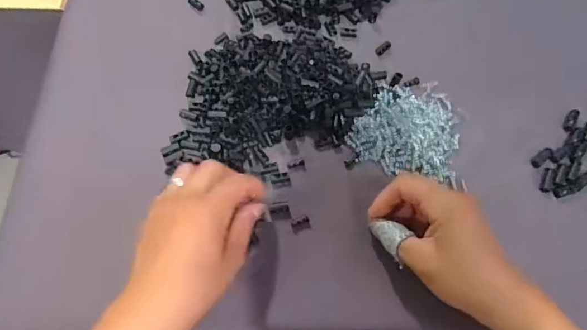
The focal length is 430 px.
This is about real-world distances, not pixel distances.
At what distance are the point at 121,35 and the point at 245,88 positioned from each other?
0.246m

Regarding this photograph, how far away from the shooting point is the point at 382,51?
1.534 feet

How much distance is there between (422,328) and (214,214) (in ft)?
0.649

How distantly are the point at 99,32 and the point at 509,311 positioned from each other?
53.5 cm

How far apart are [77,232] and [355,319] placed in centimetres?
30.3

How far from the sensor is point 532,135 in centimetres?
45.3

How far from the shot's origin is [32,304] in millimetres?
400

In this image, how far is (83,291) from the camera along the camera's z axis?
1.474 ft

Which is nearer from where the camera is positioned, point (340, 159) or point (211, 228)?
point (211, 228)

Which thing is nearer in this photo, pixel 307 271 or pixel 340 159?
pixel 307 271

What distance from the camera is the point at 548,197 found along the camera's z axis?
40.6 centimetres

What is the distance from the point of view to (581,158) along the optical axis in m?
0.414

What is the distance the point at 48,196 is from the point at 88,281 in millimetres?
100

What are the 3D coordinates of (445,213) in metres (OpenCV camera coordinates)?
(0.112, 0.035, 0.312)

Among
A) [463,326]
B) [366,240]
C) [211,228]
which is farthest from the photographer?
[366,240]

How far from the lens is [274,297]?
358mm

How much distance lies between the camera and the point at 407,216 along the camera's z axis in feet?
1.225

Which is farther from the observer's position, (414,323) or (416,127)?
(416,127)

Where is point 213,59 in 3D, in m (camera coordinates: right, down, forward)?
(-0.083, -0.110, 0.444)

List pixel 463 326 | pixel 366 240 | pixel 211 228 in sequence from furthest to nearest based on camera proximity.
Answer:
pixel 366 240 > pixel 463 326 > pixel 211 228

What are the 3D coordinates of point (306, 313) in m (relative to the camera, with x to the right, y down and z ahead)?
(0.011, 0.125, 0.358)

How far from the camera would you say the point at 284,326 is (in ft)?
1.145

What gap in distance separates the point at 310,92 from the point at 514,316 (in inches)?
10.03
